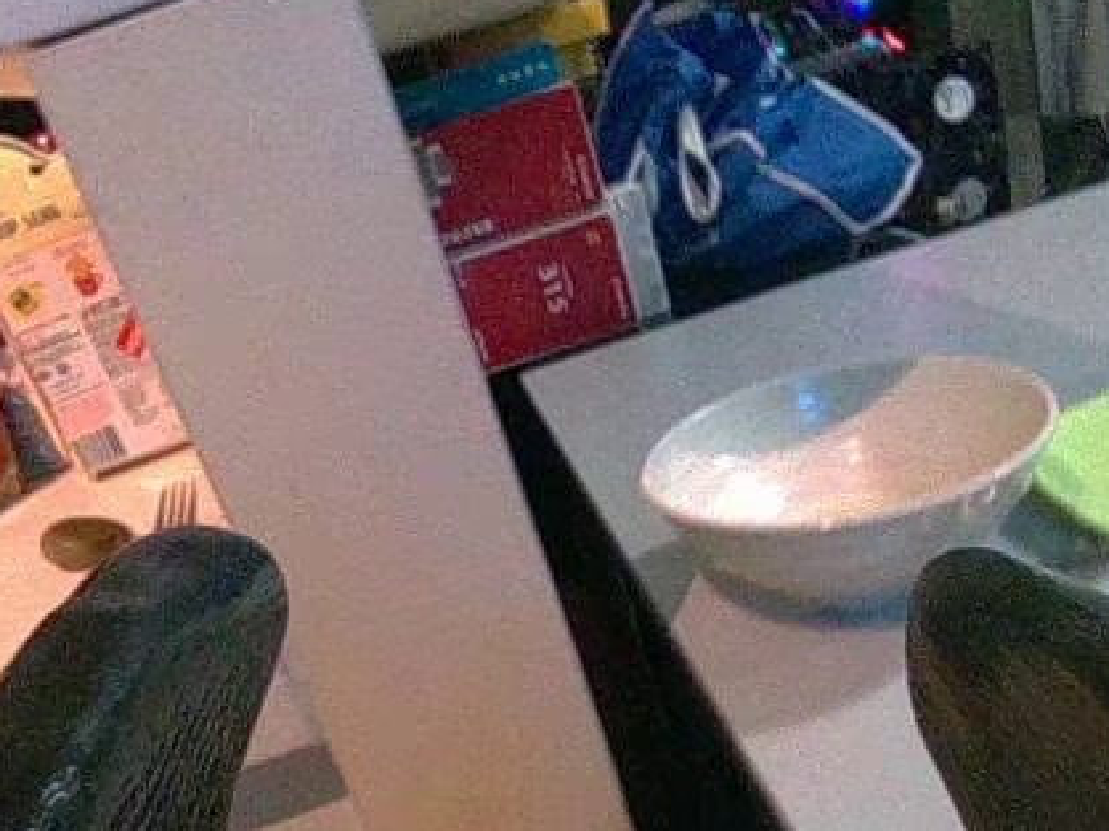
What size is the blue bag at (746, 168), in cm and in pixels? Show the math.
Actual span ≈ 25.4 cm
Opposite edges: (612, 66), (839, 240)
Span in pixels = √((839 - 612)² + (240 - 66)²) = 286 px
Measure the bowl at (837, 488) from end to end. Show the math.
Actual span ≈ 13.1 cm
Opposite edges: (664, 515), (1039, 458)
Span in pixels = √((1039 - 664)² + (515 - 458)²) = 379 px
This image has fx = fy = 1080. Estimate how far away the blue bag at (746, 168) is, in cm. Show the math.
Depth = focal length × actual span / span in pixels = 1080 × 25.4 / 286 = 95.9 cm
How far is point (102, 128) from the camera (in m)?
0.304
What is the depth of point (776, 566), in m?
0.402
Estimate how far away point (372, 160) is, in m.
0.312
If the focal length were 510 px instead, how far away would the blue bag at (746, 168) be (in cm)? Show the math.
Depth = focal length × actual span / span in pixels = 510 × 25.4 / 286 = 45.3 cm
